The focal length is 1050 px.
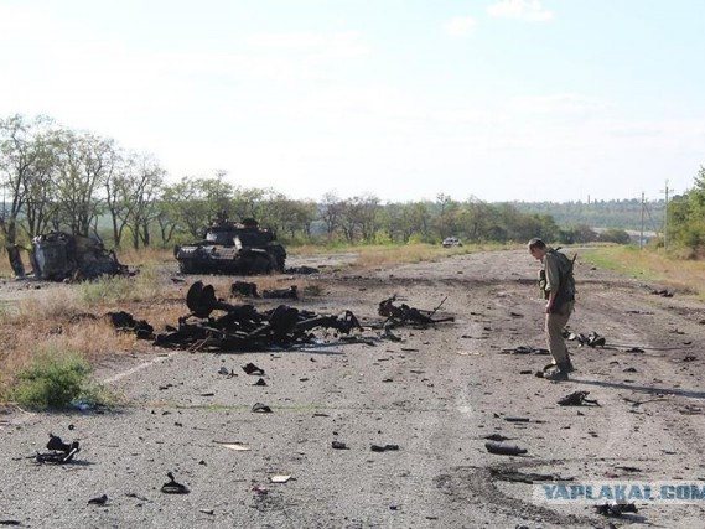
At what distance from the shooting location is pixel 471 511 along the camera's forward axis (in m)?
6.45

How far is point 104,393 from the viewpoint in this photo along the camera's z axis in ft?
33.4

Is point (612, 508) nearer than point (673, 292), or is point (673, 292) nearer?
point (612, 508)

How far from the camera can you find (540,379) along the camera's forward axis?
494 inches

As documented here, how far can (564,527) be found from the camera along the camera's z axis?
6147 millimetres

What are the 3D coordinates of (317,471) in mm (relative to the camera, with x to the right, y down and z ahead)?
(-245, 1463, 7428)

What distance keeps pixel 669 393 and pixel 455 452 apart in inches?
170

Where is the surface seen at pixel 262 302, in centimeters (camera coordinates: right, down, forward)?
(-209, 89, 2427)

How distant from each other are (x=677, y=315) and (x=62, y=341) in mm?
14799

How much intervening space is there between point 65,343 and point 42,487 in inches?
276

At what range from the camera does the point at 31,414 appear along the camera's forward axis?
30.7 feet

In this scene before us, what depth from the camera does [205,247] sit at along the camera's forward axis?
130 ft

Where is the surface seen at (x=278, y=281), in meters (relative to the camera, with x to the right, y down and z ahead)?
(-2.35, 0.55, 33.14)

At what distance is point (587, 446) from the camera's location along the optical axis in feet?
27.6

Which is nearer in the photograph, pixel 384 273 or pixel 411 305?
pixel 411 305

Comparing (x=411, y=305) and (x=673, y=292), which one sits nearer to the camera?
(x=411, y=305)

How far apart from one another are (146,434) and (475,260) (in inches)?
2119

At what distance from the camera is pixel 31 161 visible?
62.6 metres

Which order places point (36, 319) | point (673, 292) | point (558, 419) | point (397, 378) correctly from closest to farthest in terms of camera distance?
point (558, 419) → point (397, 378) → point (36, 319) → point (673, 292)

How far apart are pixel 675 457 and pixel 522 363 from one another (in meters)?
6.14

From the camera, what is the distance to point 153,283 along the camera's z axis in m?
27.1

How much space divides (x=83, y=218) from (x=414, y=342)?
56738 millimetres

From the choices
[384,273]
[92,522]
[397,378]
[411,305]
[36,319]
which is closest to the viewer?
[92,522]
